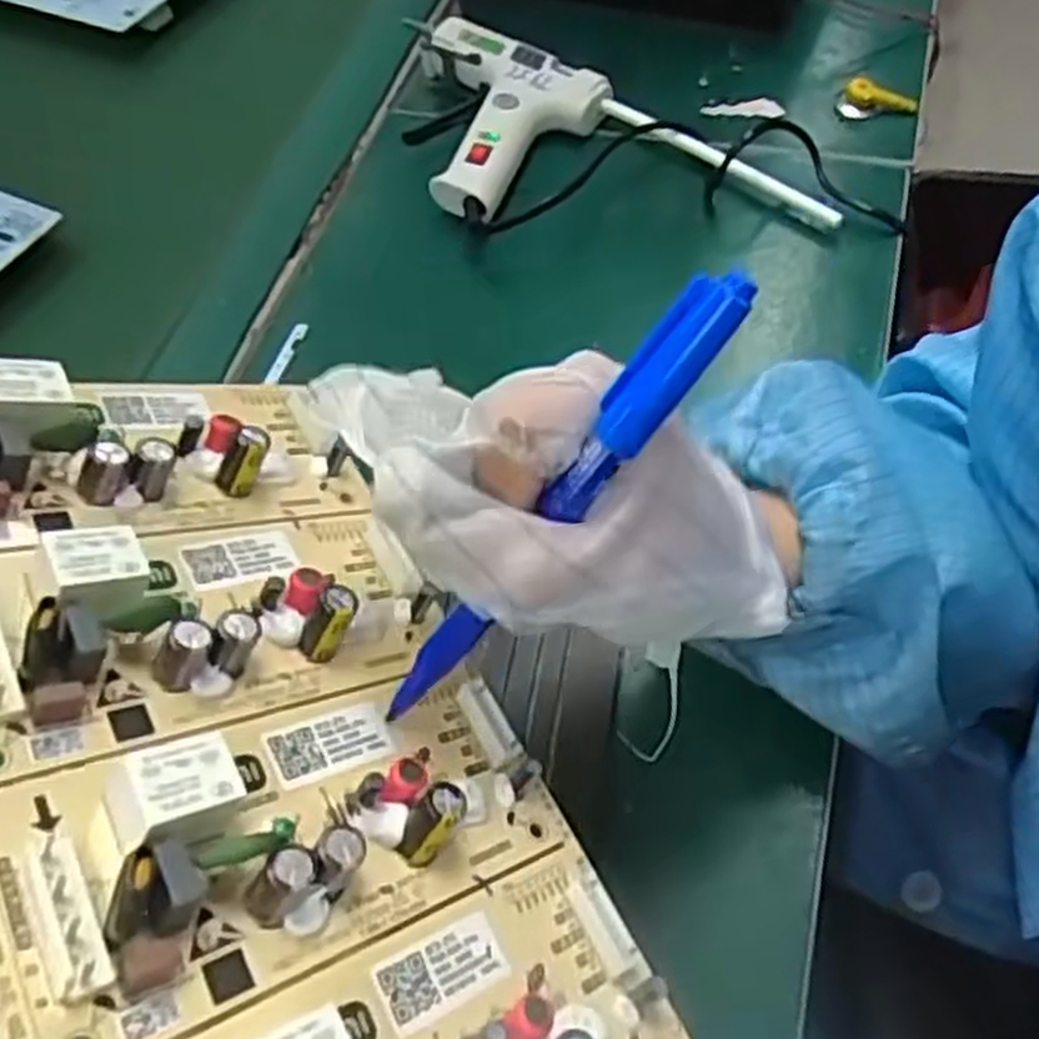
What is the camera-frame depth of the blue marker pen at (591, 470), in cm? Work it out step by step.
Edge pixels: (742, 272), (388, 722)
Actual size parallel to the image plane ≈ 12.9 cm
Apparent size = √((742 - 388)² + (722 - 272)²) = 573 px
Focal length ≈ 960 px
Depth = focal length · actual size / apparent size = 960 · 12.9 / 573 = 21.6 cm
